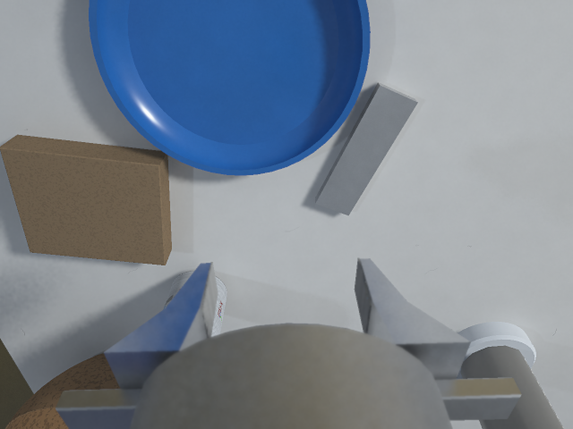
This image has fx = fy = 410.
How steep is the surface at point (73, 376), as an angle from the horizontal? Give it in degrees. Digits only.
68
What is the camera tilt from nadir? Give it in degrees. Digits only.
34
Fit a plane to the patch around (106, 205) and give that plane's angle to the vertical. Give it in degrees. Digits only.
90
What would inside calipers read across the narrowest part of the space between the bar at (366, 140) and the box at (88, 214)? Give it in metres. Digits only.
0.120
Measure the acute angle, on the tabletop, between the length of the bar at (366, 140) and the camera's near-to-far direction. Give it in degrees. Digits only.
22
